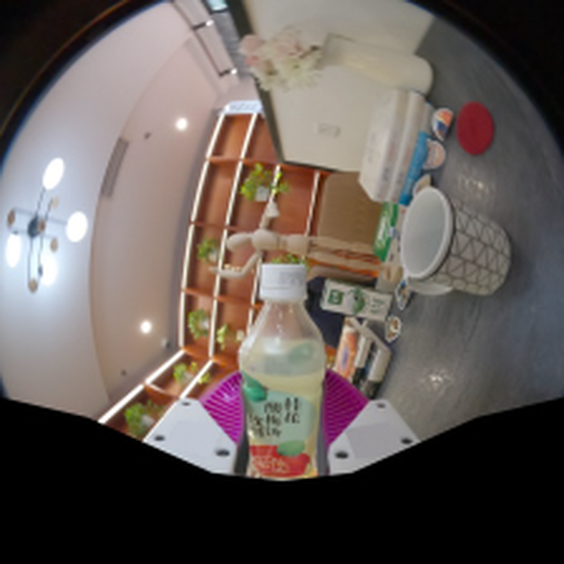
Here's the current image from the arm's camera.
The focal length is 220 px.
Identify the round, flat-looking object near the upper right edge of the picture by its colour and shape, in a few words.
A red disc
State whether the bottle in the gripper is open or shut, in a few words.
Shut, with its cap on
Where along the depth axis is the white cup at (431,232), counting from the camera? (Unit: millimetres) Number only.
165
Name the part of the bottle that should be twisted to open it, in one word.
Cap
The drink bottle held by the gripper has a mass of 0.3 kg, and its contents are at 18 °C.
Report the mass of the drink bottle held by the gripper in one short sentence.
The drink bottle has a mass of 0.3 kg.
